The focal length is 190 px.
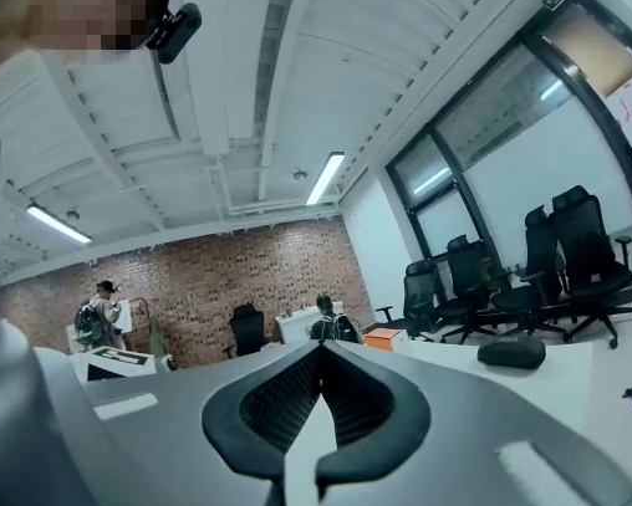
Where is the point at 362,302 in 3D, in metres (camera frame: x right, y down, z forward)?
(0.908, 0.976, 3.544)

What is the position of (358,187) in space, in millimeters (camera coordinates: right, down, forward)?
(764, -1180, 3196)

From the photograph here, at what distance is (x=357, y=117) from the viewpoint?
6.762 ft

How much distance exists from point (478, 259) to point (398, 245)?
1.104 metres

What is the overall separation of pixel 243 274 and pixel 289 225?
1247 mm

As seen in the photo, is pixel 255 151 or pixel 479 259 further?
pixel 255 151

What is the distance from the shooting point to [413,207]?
8.239 ft

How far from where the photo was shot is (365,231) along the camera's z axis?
3.314 meters

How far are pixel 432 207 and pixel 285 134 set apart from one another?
2.172 meters

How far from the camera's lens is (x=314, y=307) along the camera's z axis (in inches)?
119.60

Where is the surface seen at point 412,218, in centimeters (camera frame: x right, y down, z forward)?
(144.9, -52.3, 260.6)

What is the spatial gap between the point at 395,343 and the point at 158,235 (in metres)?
3.738

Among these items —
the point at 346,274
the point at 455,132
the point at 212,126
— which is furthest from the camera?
the point at 346,274

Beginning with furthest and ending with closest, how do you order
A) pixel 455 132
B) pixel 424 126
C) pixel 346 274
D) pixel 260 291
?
1. pixel 346 274
2. pixel 260 291
3. pixel 424 126
4. pixel 455 132

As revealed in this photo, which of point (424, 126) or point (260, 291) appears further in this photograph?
point (260, 291)

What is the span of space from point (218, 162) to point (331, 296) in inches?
108.51

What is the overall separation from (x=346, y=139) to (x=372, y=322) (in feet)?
10.672

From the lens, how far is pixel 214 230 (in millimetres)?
3040

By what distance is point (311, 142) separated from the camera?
2.344m

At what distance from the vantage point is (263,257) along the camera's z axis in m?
3.238

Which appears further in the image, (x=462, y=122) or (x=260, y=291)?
(x=260, y=291)

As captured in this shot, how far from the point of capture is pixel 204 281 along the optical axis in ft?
9.276

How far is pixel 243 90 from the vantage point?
3.633 feet
